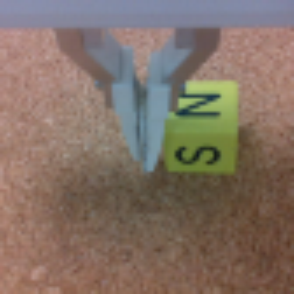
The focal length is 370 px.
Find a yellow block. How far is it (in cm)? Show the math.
Location: (201, 134)
Edge pixels: (201, 82), (201, 169)
Size in the image = 169 − 82 = 87 px
True size ≈ 4.3 cm
Depth = focal length × true size / size in the image = 370 × 4.3 / 87 = 18.3 cm
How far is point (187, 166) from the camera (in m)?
0.185
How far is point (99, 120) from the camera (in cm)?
22.0
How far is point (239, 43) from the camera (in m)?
0.248
